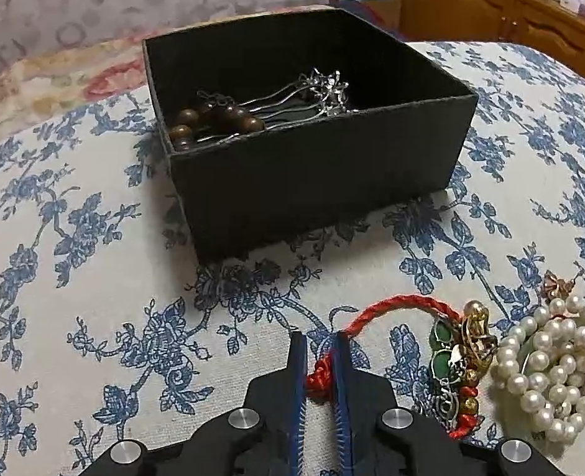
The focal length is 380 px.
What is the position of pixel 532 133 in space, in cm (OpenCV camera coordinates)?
(17.0, -7.7, 22.8)

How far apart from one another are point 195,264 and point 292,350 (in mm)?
65

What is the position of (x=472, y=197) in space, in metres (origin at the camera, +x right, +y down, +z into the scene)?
(0.093, -0.022, 0.182)

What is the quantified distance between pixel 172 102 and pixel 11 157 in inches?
5.15

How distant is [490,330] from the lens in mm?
133

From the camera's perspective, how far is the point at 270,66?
22.5 centimetres

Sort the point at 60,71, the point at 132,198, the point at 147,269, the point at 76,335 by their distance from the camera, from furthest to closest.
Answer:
the point at 60,71, the point at 132,198, the point at 147,269, the point at 76,335

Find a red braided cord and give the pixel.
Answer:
[401, 305]

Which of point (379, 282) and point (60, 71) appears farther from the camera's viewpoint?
point (60, 71)

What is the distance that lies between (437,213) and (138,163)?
160mm

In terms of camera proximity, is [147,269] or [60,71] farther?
[60,71]

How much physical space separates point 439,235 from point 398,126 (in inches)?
2.26

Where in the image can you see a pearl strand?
(549,361)

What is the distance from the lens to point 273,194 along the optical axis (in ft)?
0.456

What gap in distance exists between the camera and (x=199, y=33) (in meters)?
0.193

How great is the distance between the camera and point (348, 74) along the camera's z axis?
0.757ft

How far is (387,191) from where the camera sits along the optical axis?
16.6 cm

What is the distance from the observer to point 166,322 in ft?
0.450

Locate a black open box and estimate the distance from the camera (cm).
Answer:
(321,161), 13.5 cm

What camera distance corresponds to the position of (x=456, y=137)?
6.10 inches

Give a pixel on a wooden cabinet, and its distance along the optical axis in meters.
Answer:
(526, 13), 1.053 meters
